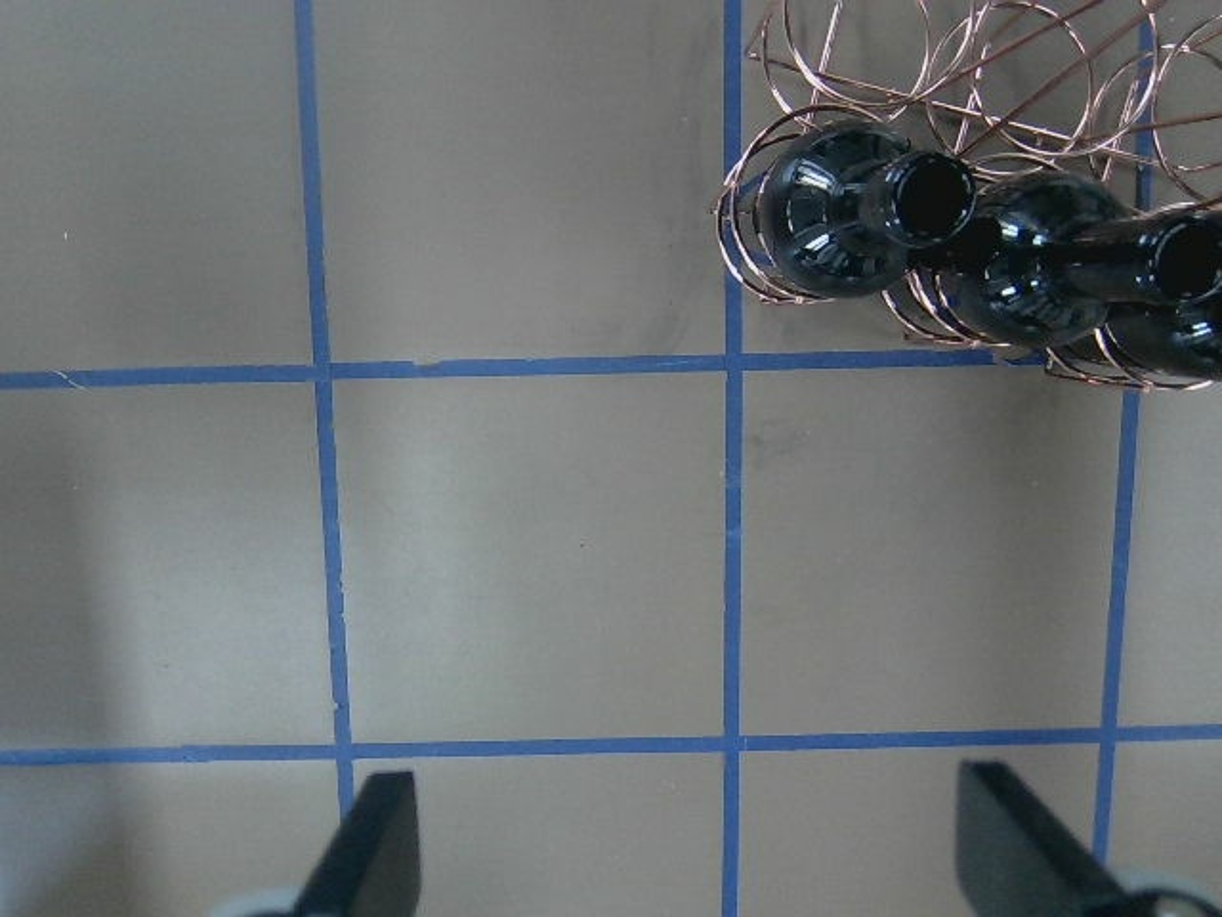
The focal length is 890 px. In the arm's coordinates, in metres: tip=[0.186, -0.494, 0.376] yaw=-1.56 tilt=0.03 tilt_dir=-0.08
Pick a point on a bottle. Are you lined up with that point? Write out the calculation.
Bottle: pixel (850, 199)
Where the gripper would land: (635, 506)
Offset right in the picture ≈ 0.075 m
Offset up in the picture ≈ 0.137 m
Picture right, in the arm's axes = (cos(yaw), sin(yaw)) = (cos(-1.56), sin(-1.56)) = (0.011, -1.000)
Picture up, in the arm's axes = (-sin(yaw), cos(yaw)) = (1.000, 0.011)
Move = offset right × picture right + offset up × picture up = 0.075 × (0.011, -1.000) + 0.137 × (1.000, 0.011) = (0.138, -0.073) m
New position = tip + move = (0.186, -0.494) + (0.138, -0.073) = (0.324, -0.567) m
Length of the move = √(0.138² + (-0.073)²) = 0.156 m
Lined up (within 0.02 m)? 0.156 ≥ 0.02, so no
